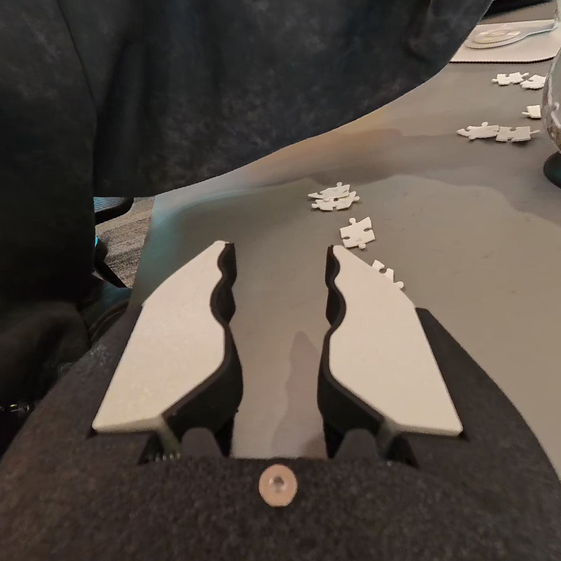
Question: Identify the one closer to the camera: the point at (309,405) or the white mat seen at (511,50).
Answer: the point at (309,405)

Question: What's the depth of the point at (347,33) in this frame? I need it in m. No need to be exact.
Answer: about 0.21 metres

Question: How far does the camera sit from the point at (365,369)? I need it in m. No need to be exact.
Answer: about 0.07 metres

